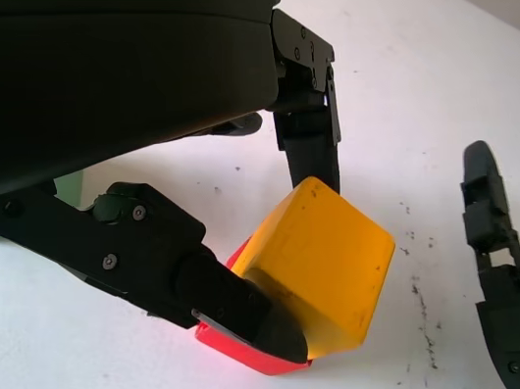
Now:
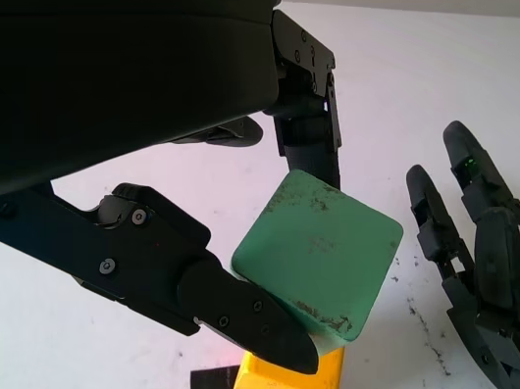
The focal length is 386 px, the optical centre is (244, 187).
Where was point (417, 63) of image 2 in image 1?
[479, 58]
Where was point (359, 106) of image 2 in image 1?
[413, 72]
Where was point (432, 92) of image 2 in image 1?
[486, 91]
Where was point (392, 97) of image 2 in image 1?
[448, 78]
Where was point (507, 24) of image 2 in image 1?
out of view
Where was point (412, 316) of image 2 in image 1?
[413, 294]
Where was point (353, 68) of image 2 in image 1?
[417, 35]
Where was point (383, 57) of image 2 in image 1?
[448, 38]
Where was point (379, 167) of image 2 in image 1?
[418, 137]
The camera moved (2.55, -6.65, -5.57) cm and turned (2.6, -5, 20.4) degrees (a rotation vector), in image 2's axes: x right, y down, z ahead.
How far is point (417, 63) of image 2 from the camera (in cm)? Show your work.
Match in image 1: (479, 58)
Lens distortion: small
Without the rotation = (479, 58) rotated by (-2.6, 5, -20.4) degrees = (462, -11)
Disparity in y = -11 − 63 = -74 px
Pixels from centre = -11 − 187 = -198 px
Depth = (focal length × move down − pixels from centre × move ahead) ÷ disparity = (386 × (-6.65) − (-198) × (-5.57)) ÷ (-74) = (-2566.9 − 1102.86) ÷ (-74) = -3669.76 ÷ (-74) = 49.6 cm
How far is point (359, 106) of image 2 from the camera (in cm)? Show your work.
Match in image 1: (413, 72)
Lens distortion: small
Without the rotation = (413, 72) rotated by (-2.6, 5, -20.4) degrees = (401, 28)
Disparity in y = 28 − 106 = -78 px
Pixels from centre = 28 − 187 = -159 px
Depth = (focal length × move down − pixels from centre × move ahead) ÷ disparity = (386 × (-6.65) − (-159) × (-5.57)) ÷ (-78) = (-2566.9 − 885.63) ÷ (-78) = -3452.53 ÷ (-78) = 44.3 cm
